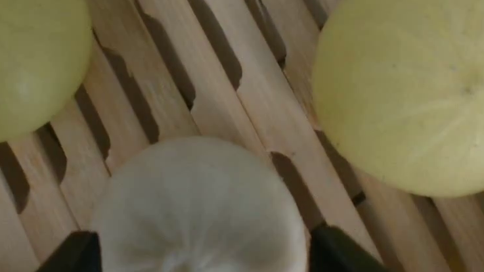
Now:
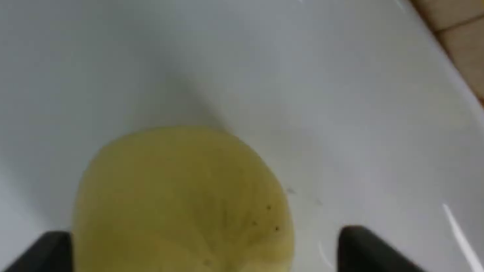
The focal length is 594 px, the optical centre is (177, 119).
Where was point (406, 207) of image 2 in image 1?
out of view
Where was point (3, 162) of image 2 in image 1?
out of view
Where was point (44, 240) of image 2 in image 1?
on the gripper
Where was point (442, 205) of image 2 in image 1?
out of view
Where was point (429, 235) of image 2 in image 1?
out of view
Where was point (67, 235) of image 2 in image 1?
on the gripper
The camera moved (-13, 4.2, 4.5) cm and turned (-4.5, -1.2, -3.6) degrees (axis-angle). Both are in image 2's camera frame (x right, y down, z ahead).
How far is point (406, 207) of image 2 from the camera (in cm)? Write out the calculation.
Same point in image 1: out of view, so can't triangulate
Depth by eye ≈ 15.0 cm
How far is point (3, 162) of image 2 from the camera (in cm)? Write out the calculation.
Same point in image 1: out of view, so can't triangulate
Depth by eye ≈ 16.7 cm
